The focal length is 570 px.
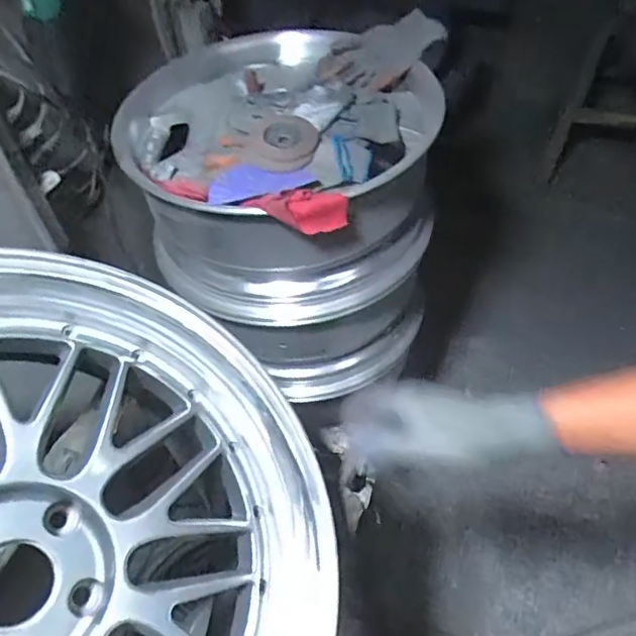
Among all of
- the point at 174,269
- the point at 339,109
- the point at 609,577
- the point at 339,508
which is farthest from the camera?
the point at 609,577

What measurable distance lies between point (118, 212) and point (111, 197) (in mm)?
34

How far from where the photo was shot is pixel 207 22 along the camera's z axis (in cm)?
110.0

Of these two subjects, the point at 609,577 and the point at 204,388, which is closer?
the point at 204,388

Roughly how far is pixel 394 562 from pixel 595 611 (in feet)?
1.332

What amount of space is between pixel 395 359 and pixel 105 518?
0.723m

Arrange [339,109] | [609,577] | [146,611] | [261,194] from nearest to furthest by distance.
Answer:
[146,611]
[261,194]
[339,109]
[609,577]

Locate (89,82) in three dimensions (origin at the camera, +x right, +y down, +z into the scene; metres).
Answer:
(-0.348, -0.359, 0.864)

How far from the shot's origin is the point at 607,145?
1748mm

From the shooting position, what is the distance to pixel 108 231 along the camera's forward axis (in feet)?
3.551

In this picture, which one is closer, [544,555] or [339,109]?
[339,109]

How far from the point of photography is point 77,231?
1059mm

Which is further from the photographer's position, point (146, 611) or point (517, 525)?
point (517, 525)

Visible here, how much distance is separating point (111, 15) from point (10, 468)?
0.738 metres

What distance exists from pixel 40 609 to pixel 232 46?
858 millimetres

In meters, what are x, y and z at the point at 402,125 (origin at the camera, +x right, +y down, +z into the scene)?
(0.126, -0.287, 0.846)

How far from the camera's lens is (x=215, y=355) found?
54.9 cm

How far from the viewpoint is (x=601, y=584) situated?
1.163 m

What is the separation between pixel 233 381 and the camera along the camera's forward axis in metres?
0.554

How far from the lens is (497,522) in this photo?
1.233 meters

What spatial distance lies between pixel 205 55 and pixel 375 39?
28.6 cm

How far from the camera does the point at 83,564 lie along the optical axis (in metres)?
0.472

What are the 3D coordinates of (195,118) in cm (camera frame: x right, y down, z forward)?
(-19.6, -31.8, 90.5)
